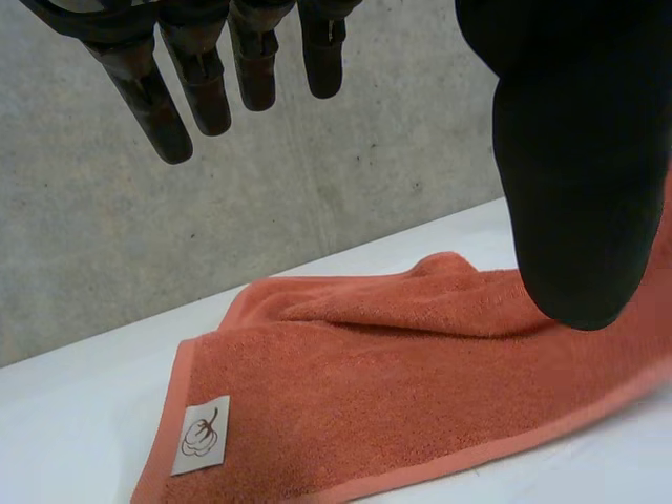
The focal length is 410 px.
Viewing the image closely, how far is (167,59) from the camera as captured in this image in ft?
1.924

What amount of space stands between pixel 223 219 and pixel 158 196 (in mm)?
100

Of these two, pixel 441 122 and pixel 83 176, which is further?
pixel 441 122

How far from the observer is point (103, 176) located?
1.885 feet

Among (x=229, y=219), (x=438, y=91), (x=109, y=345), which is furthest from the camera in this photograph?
(x=438, y=91)

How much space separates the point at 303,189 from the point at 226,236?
0.152 meters

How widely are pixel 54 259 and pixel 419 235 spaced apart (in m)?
0.560

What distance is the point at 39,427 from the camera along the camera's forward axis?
1.187 feet

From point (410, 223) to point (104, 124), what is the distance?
20.96 inches

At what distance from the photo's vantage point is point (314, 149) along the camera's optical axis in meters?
0.700

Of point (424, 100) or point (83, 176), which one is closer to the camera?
point (83, 176)

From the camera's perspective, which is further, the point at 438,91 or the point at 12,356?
the point at 438,91

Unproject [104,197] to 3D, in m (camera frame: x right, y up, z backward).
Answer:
(-0.328, 0.082, -0.578)

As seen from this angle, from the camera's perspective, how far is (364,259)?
0.650 meters

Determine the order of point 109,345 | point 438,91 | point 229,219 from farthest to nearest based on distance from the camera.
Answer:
point 438,91, point 229,219, point 109,345

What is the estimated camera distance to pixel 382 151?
75.5 cm

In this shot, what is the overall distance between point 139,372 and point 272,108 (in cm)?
43.9

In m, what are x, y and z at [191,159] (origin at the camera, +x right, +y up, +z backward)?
(-0.219, 0.145, -0.618)

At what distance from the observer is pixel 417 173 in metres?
0.793

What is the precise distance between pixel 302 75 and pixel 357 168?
180 mm

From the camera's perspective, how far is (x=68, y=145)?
0.552 m

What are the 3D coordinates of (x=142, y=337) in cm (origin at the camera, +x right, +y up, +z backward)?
(-25.5, -10.7, -53.7)

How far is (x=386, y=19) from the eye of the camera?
0.723 m
